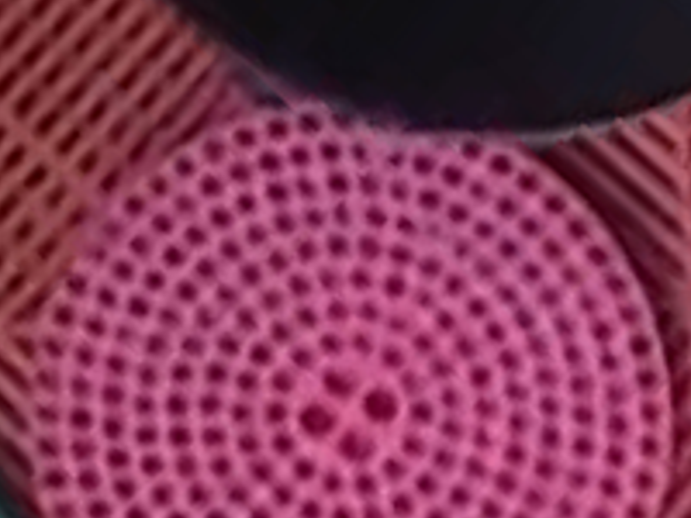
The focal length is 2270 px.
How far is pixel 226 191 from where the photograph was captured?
37.33 inches

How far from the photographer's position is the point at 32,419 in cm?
92.0

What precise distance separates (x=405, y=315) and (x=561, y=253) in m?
0.071

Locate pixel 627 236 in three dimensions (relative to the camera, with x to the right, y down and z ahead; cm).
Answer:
(11.9, -0.9, 98.4)

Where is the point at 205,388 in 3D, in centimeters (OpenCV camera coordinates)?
(-5.7, 5.3, 92.7)

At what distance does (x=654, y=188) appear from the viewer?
3.268ft

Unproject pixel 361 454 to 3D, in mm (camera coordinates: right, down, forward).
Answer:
(6, 80, 929)

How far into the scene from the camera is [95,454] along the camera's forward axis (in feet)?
3.018

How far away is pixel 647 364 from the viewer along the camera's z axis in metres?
0.956

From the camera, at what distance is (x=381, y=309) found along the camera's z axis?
0.946 metres

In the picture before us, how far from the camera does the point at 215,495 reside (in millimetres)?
919

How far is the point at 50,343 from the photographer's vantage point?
3.058ft

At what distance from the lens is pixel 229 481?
920 mm
